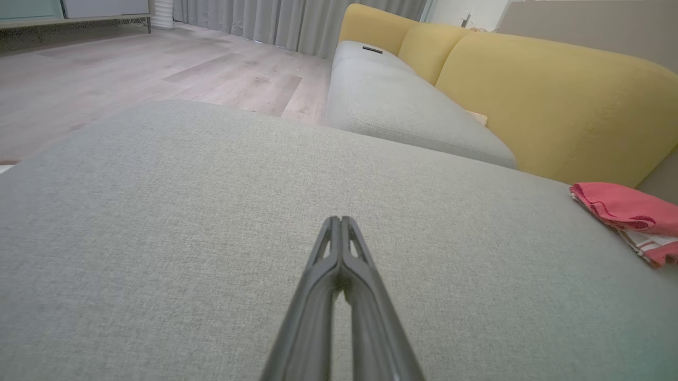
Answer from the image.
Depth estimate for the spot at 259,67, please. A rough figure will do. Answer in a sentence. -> The estimated depth of the spot at 259,67 from the camera is 2218 mm.
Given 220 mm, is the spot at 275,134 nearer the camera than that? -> No
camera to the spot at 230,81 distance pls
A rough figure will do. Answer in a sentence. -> The spot at 230,81 lies at roughly 1740 mm from the camera.
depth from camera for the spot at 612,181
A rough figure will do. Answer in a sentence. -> The spot at 612,181 lies at roughly 697 mm from the camera.
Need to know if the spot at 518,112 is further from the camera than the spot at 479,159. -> Yes
